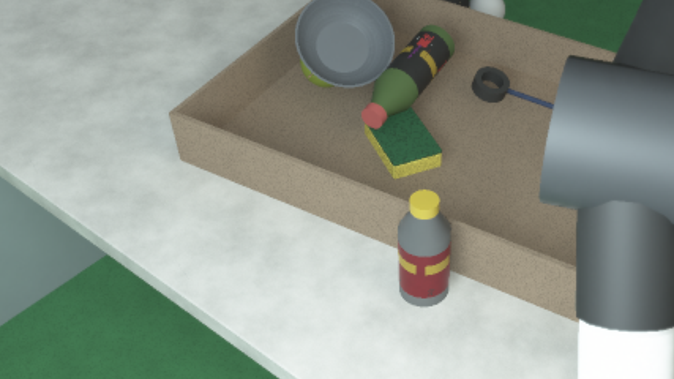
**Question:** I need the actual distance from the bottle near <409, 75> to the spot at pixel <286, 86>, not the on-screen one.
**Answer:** 20.9 centimetres

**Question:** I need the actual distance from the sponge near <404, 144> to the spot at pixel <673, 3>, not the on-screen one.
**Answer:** 76.2 centimetres

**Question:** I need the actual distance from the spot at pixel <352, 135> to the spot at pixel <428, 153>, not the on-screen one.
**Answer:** 12.5 centimetres

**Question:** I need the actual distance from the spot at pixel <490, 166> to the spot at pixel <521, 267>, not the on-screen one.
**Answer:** 22.5 centimetres

